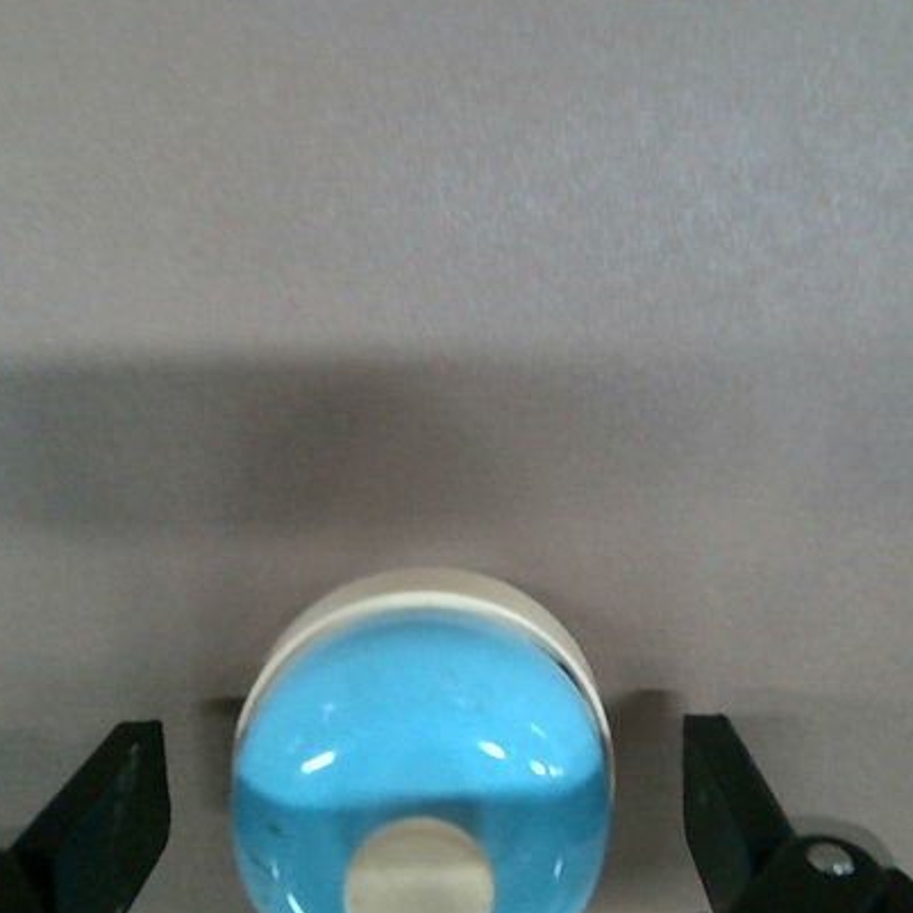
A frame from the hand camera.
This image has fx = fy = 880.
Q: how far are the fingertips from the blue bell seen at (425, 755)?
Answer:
48 mm from the fingertips.
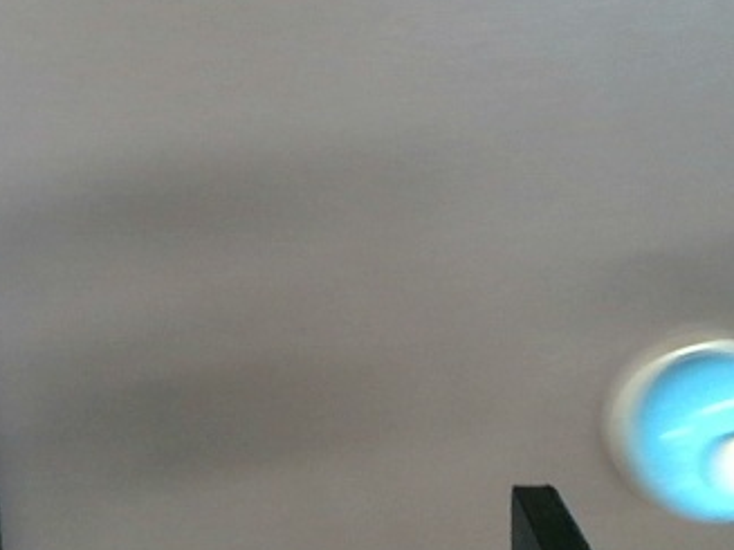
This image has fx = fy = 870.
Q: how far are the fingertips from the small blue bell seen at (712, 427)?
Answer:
190 mm from the fingertips.
